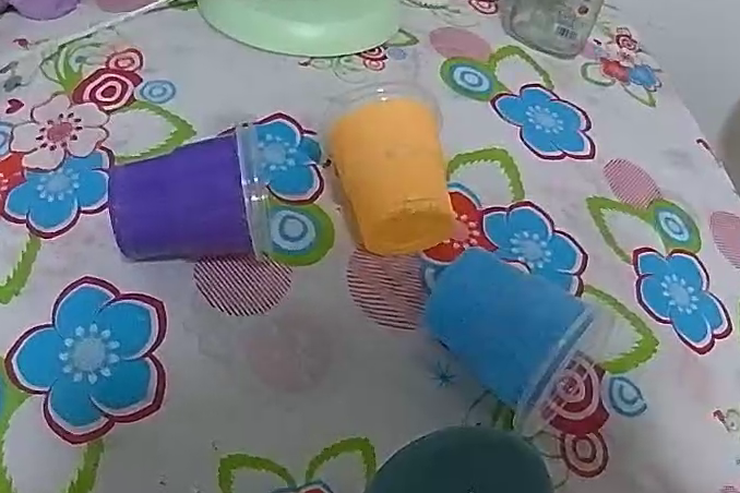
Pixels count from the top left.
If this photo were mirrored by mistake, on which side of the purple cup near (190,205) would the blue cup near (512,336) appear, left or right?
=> left
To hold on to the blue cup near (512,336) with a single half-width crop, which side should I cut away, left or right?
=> left
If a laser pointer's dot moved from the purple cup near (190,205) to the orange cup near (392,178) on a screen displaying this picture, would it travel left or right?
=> right
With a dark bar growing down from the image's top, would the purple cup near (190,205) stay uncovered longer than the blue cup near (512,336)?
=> no
